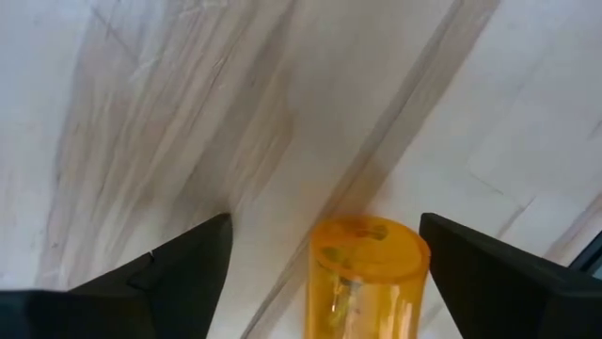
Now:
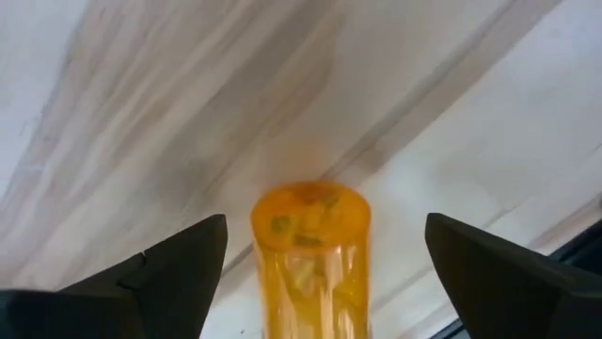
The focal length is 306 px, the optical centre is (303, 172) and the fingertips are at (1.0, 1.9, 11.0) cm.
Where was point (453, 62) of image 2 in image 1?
[415, 77]
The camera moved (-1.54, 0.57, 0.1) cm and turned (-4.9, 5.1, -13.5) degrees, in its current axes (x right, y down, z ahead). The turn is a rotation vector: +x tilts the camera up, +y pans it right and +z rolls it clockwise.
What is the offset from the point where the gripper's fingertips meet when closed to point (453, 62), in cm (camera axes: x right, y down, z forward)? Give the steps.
In image 1: (415, 77)
Lens distortion: small
With the camera's turn undone = (415, 77) rotated by (4.9, -5.1, 13.5) degrees = (410, 77)
Shift in x = 410 - 453 = -43 px
Pixels from centre = 410 - 303 = 107 px
Depth = (focal length * move right - pixels from centre * move ahead) / shift = (306 * (-1.54) - 107 * 0.1) / (-43) = (-471.24 - 10.7) / (-43) = -481.94 / (-43) = 11.2 cm
Right of the camera = (x - centre x) * depth / focal length = (453 - 303) * 11.2 / 306 = 5.5 cm
Down from the camera = (y - centre y) * depth / focal length = (62 - 172) * 11.2 / 306 = -4.0 cm
Offset = (right, down, depth) - fingertips = (5.5, -4.0, 11.2) - (1.0, 1.9, 11.0) = (4.5, -5.9, 0.2) cm
If I closed now, would that point be between the fingertips? no
